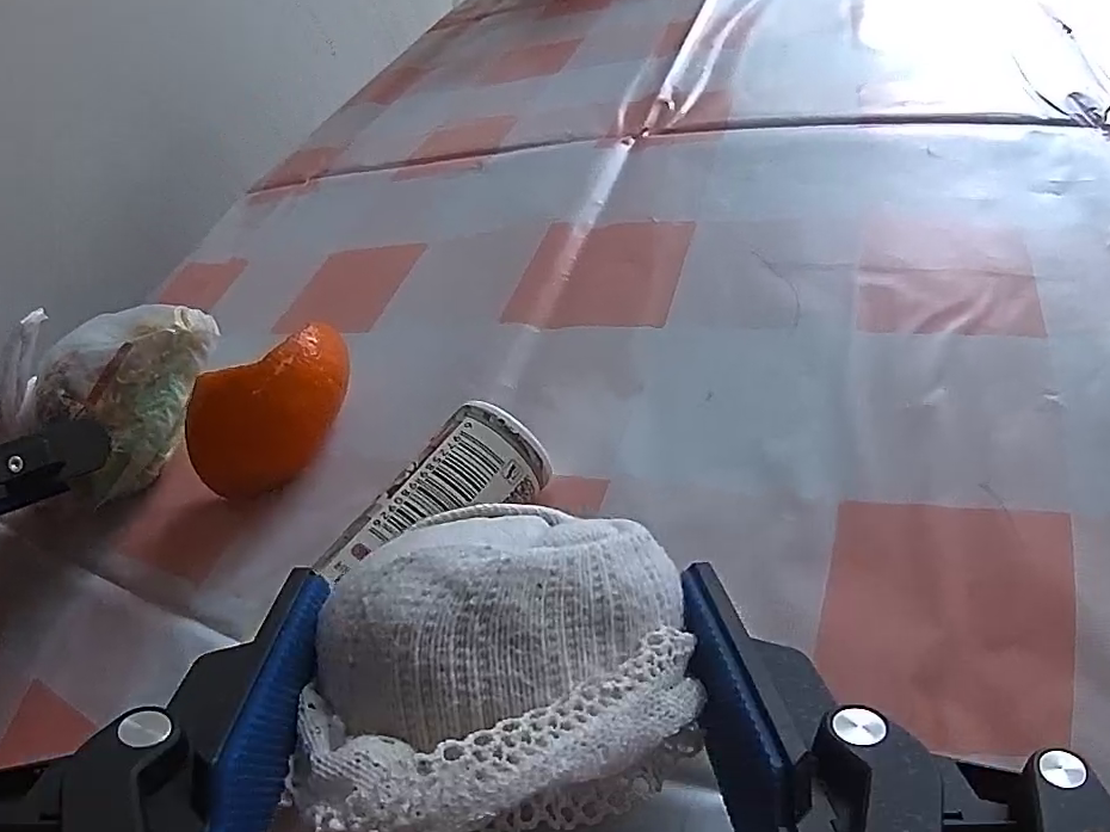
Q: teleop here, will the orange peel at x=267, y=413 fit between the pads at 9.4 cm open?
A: yes
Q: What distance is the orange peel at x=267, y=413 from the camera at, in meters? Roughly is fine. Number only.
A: 0.21
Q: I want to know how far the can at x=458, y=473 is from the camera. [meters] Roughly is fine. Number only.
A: 0.17
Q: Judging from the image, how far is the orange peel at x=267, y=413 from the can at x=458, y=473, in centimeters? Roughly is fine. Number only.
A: 8
